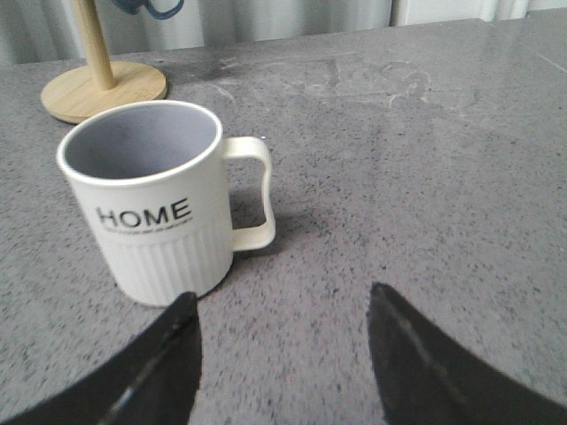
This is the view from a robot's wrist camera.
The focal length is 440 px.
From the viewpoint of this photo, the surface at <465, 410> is 62 mm away.
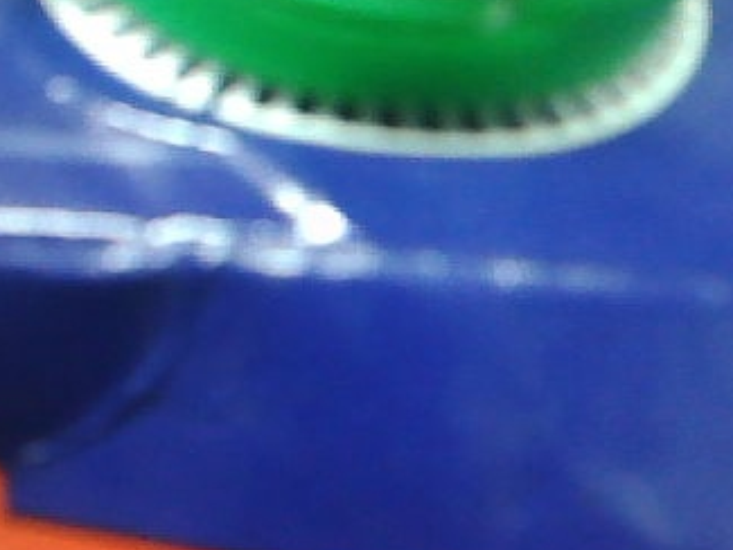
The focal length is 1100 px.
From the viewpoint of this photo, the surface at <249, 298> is 45 mm away.
